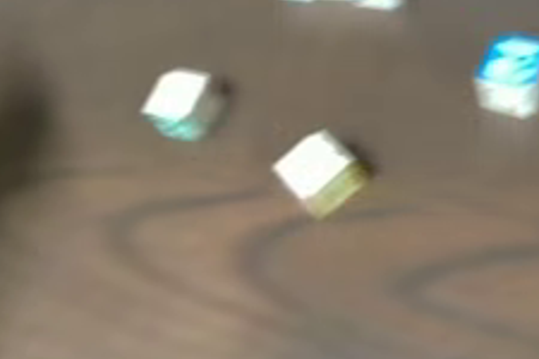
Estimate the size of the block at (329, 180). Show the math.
Real span ≈ 4.1 cm
Edge pixels: (298, 146), (346, 199)
Span in the image = √((346 - 298)² + (199 - 146)²) = 72 px
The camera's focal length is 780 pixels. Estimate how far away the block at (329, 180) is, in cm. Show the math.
Distance = focal length × real span / span in the image = 780 × 4.1 / 72 = 44.4 cm
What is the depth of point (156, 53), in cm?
55.4
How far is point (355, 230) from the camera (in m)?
0.443
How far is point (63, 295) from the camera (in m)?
0.483
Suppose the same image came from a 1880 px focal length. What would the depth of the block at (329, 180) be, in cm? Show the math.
Distance = focal length × real span / span in the image = 1880 × 4.1 / 72 = 107.1 cm
